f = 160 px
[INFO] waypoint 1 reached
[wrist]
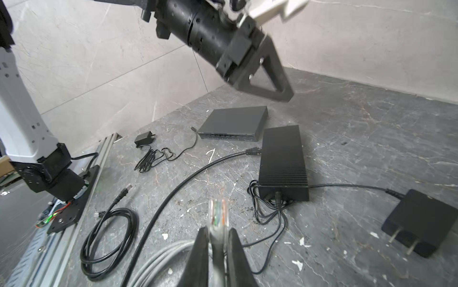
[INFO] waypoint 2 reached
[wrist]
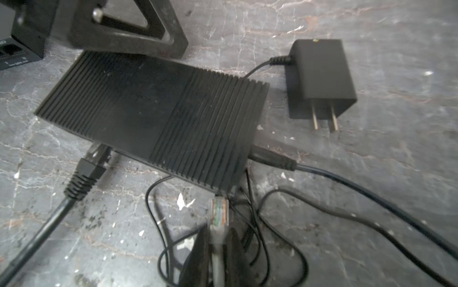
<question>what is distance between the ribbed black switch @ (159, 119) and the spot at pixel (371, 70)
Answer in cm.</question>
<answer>17.9 centimeters</answer>
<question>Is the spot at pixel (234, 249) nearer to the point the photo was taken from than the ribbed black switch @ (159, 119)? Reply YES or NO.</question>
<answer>YES</answer>
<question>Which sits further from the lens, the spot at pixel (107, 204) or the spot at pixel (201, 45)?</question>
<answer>the spot at pixel (201, 45)</answer>
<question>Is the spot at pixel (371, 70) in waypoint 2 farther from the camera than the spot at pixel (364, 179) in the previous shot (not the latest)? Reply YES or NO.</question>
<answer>NO</answer>
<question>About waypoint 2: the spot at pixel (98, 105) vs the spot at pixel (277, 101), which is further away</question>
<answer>the spot at pixel (277, 101)</answer>
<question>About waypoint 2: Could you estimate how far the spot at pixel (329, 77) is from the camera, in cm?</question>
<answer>10.7 centimeters</answer>
